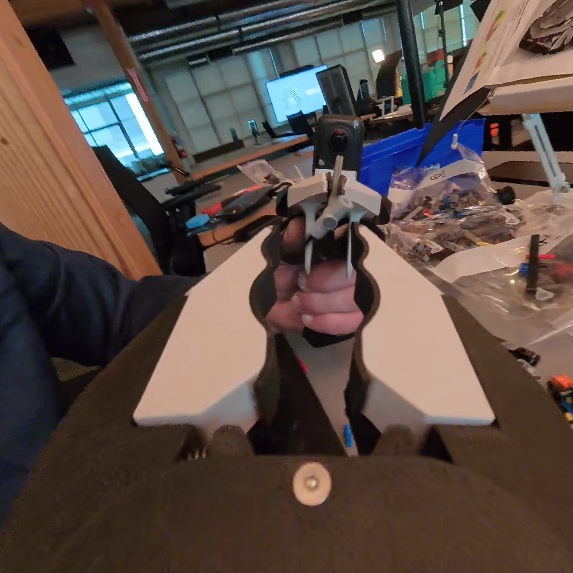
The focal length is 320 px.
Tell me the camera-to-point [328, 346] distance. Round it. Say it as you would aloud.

fourteen inches

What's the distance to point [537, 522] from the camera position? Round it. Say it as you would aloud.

two inches

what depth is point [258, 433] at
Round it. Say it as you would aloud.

eleven inches

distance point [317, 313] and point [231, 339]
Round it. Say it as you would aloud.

seven inches

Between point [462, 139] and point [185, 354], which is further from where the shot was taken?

point [462, 139]

